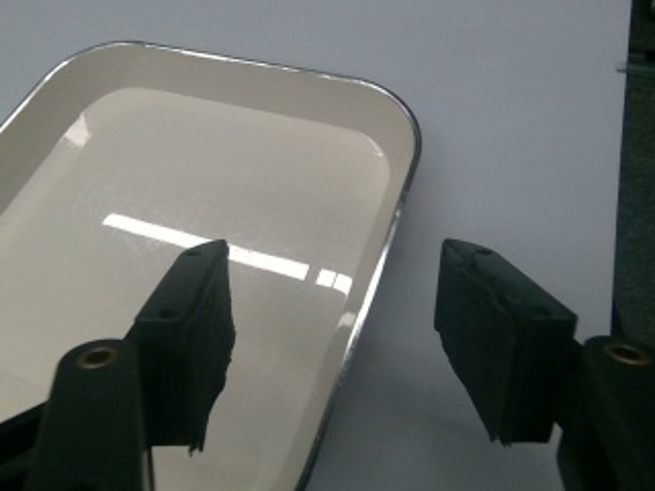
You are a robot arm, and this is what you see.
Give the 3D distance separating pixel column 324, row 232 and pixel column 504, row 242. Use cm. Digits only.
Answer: 5.7
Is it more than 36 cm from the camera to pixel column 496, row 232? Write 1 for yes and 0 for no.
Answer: 0
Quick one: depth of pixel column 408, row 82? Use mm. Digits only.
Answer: 181
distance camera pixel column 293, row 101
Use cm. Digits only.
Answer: 17.0
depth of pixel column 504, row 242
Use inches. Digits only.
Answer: 5.7
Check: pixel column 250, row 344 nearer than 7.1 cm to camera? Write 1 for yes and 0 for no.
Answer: 0
